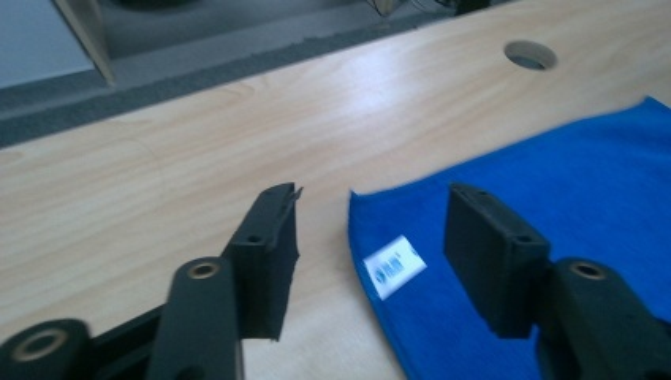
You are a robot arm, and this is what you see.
Operator: open gripper how much for the small white label?
Robot: Something like 2.2 cm.
Operator: Is the small white label or is the cloth the farther one from the camera?
Robot: It would be the cloth.
Operator: how far apart the small white label located at (393, 265) and the cloth located at (554, 206)
Robot: About 11.7 cm, straight-line.
